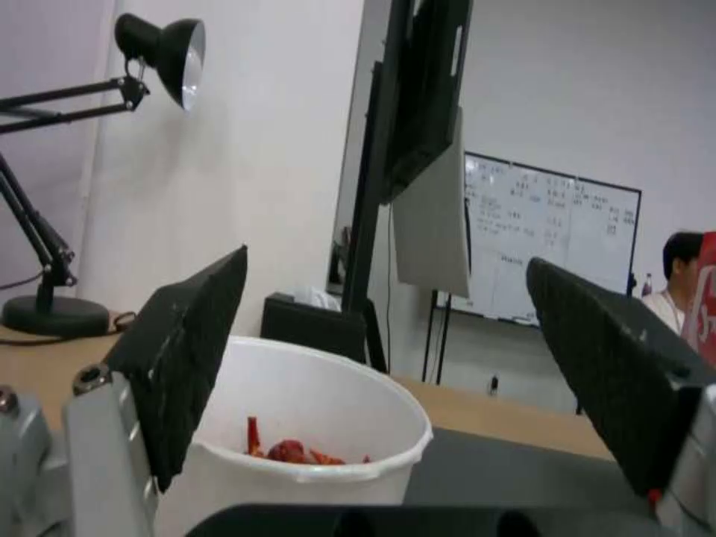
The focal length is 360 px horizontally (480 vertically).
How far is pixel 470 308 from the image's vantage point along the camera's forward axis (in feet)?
9.521

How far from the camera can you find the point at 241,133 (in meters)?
0.814

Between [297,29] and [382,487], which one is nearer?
[382,487]

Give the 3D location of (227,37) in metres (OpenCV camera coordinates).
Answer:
(-0.291, -0.387, 0.806)

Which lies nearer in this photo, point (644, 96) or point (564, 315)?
point (564, 315)

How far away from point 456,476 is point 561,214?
2.914 metres

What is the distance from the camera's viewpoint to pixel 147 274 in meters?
0.802

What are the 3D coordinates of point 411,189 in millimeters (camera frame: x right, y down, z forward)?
(287, -312, 1925)

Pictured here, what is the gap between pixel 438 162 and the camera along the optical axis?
1752 mm

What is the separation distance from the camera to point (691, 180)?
2.960m

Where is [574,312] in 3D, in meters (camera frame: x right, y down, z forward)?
(0.061, 0.009, 0.101)

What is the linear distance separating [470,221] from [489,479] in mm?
2553

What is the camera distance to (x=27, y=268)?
756 millimetres

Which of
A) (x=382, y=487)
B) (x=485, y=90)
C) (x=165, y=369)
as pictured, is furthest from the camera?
(x=485, y=90)

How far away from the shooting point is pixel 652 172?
2948 millimetres

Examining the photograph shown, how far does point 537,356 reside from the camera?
313.9cm

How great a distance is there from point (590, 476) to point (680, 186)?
11.306ft

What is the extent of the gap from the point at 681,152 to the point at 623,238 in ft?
2.430

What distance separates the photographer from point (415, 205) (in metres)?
1.941

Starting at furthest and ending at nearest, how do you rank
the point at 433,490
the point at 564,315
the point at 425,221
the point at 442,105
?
1. the point at 425,221
2. the point at 442,105
3. the point at 433,490
4. the point at 564,315

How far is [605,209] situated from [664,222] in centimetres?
55.7

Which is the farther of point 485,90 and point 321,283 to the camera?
point 485,90

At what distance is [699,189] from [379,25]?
2.833 metres
